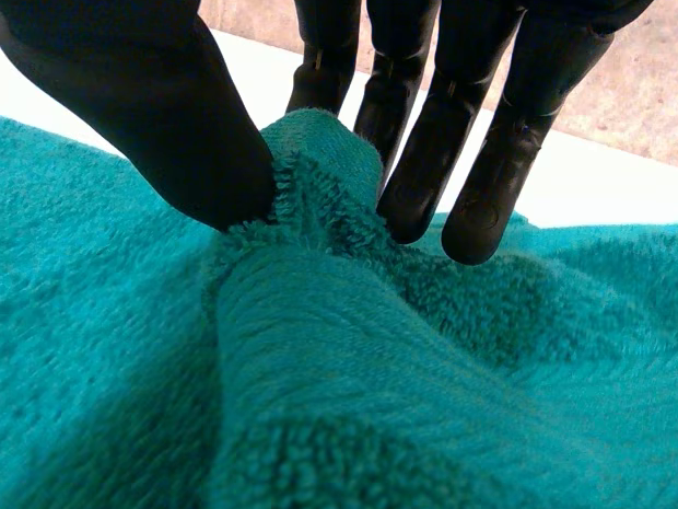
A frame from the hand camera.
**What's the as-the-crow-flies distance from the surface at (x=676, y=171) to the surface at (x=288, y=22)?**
47.7cm

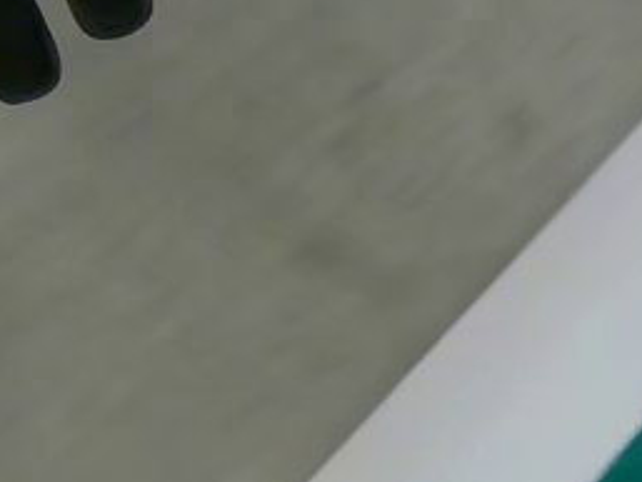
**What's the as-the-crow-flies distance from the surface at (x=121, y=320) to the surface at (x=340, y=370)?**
15.3cm

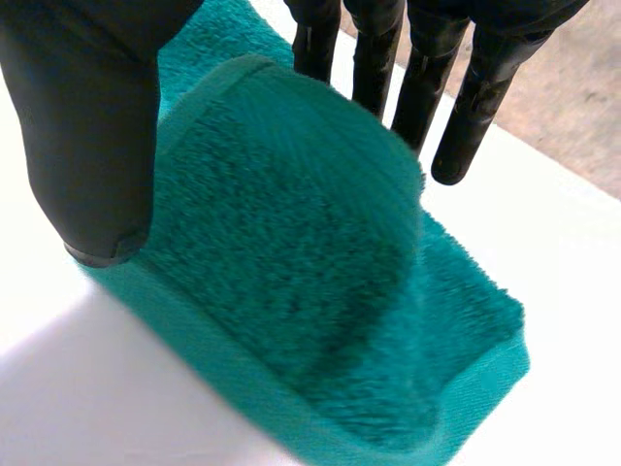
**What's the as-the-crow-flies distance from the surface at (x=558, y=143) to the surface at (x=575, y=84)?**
9.1cm

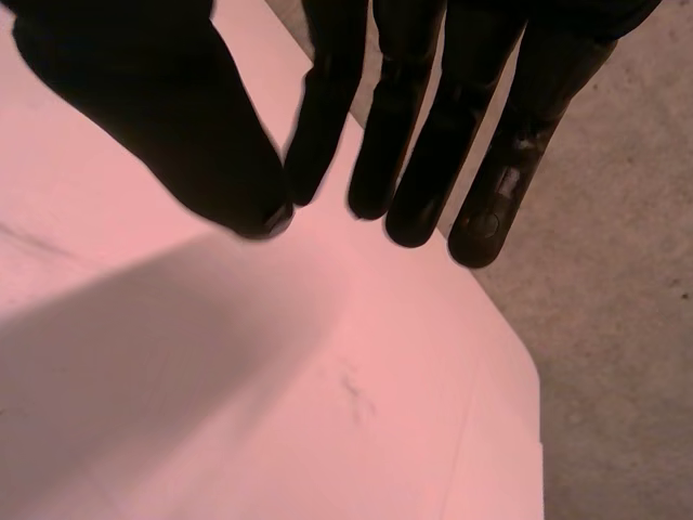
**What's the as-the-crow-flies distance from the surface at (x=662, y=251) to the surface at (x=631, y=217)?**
5.8cm

